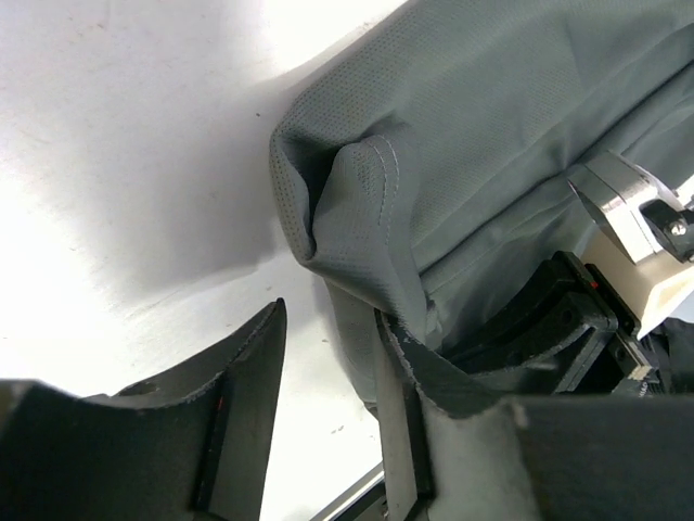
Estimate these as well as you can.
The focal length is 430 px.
- How far ahead of the fingertips, along the approach axis, is the fabric at pixel 423,160?
- approximately 0.061 metres
- Which side of the fingers is the fabric at pixel 423,160 on, and how far over?
- right by 0.037 metres
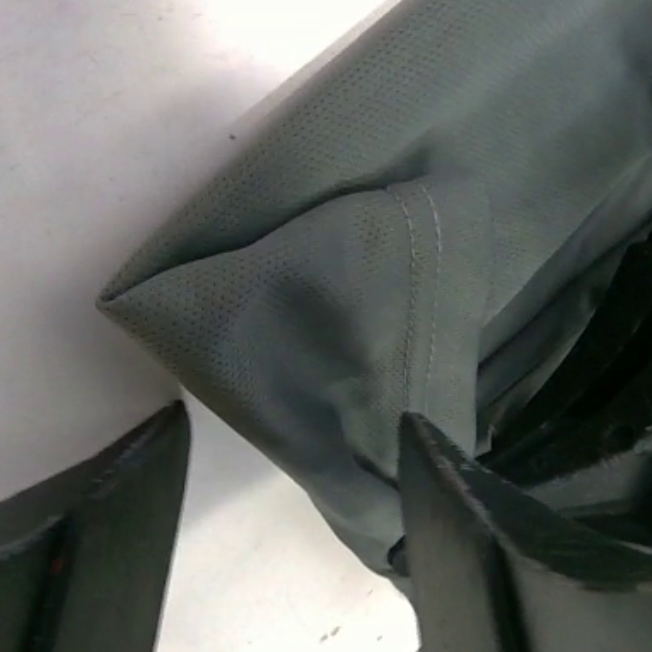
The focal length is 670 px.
- How far ahead of the fingertips, along the approach axis, is the fabric at pixel 401,251?
- approximately 0.028 metres
- Which side of the fingers is the fabric at pixel 401,251 on, and how far over?
- right by 0.024 metres
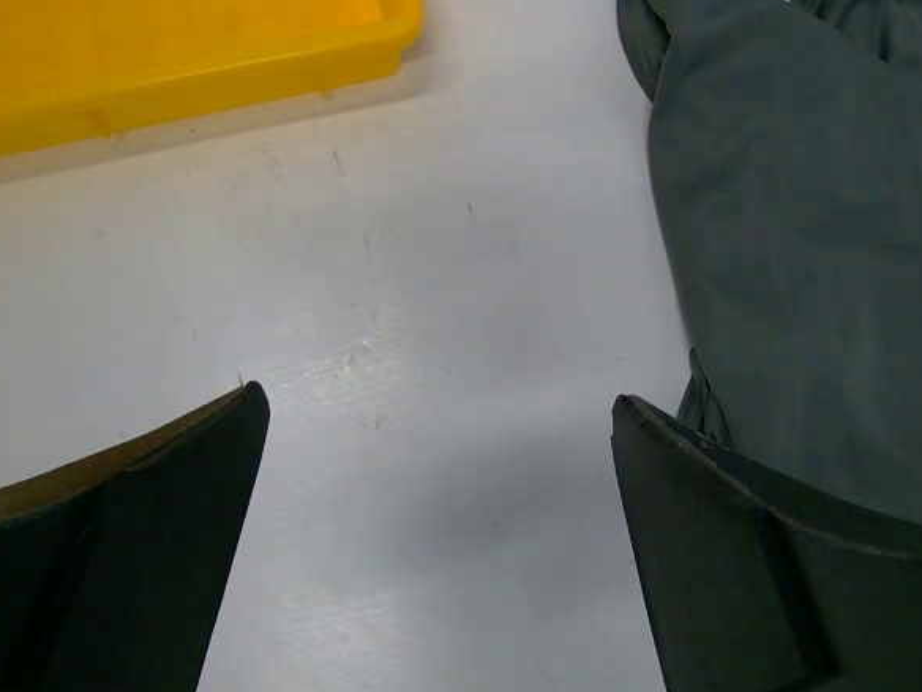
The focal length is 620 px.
- How far ahead of the fingertips, along the approach axis, is the glossy yellow bin at pixel 87,43?
- approximately 0.281 metres
- Which side of the fingers is the glossy yellow bin at pixel 87,43 on, and how far over?
- left by 0.221 metres
